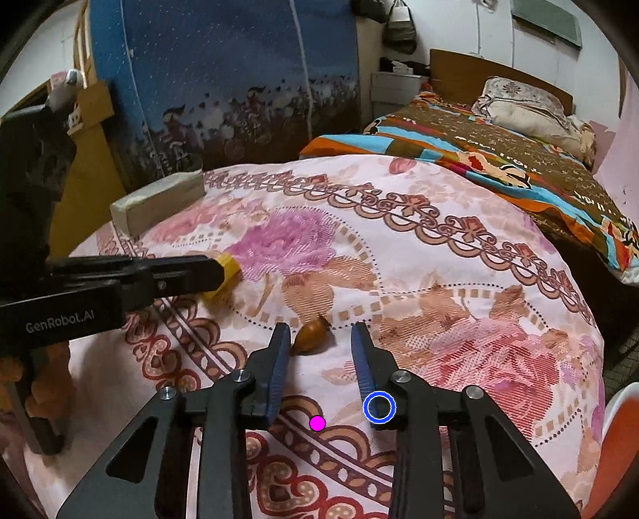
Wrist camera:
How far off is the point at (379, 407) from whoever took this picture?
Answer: 0.065 meters.
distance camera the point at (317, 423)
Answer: 0.090 meters.
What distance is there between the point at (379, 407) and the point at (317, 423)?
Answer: 0.039 meters.
